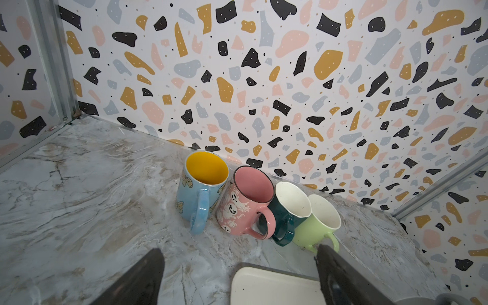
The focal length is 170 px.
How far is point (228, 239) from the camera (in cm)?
35.9
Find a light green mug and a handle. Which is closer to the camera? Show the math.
Light green mug: at (321, 225), depth ≈ 34.8 cm
Handle: at (200, 214), depth ≈ 27.0 cm
Depths: 27.0 < 34.8
Answer: handle
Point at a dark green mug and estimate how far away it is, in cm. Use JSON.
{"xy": [280, 206], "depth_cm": 32.8}
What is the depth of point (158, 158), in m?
0.438
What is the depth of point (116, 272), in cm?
25.5
